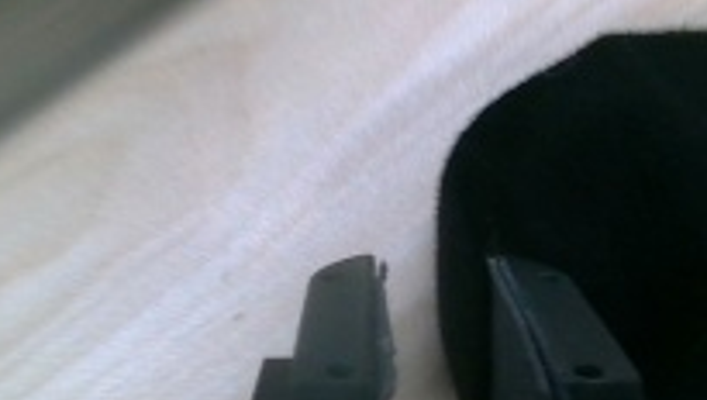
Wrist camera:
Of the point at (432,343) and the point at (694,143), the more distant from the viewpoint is the point at (432,343).
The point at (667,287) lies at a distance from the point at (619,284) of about 7mm.
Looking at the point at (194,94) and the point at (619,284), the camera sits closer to the point at (619,284).
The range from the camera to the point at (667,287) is 106mm.
